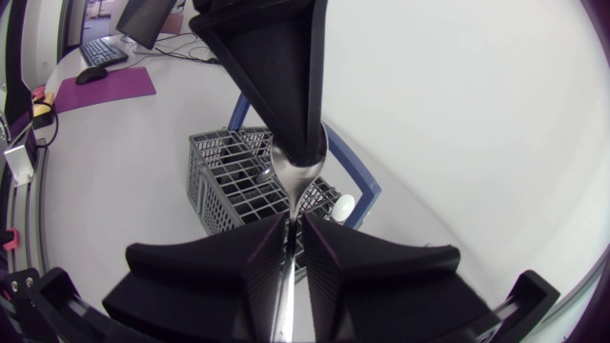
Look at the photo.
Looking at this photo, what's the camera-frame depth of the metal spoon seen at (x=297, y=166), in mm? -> Close to 102 millimetres.
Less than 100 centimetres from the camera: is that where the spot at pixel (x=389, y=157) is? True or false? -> True
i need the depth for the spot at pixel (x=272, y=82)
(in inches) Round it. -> Estimated at 3 inches.
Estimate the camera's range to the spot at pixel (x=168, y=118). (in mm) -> The spot at pixel (x=168, y=118) sits about 457 millimetres away.
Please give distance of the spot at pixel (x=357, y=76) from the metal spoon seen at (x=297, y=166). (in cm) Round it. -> That's roughly 71 centimetres.
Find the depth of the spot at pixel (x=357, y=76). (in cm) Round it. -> Maybe 71 centimetres.
